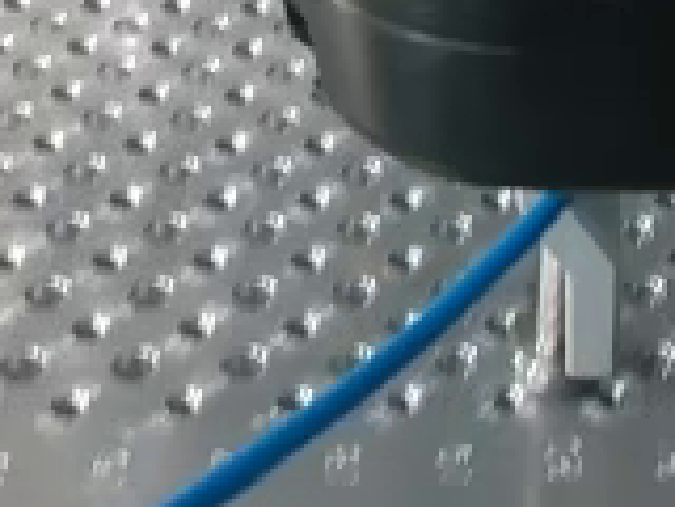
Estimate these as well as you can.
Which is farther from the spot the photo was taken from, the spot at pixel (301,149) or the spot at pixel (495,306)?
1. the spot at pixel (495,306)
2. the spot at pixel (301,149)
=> 2. the spot at pixel (301,149)
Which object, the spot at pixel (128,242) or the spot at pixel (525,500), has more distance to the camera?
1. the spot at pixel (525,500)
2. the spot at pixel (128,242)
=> 2. the spot at pixel (128,242)
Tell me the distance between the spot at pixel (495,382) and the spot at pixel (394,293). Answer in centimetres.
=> 3.2 centimeters
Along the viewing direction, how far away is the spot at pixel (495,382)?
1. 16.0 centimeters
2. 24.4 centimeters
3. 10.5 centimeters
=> 2. 24.4 centimeters
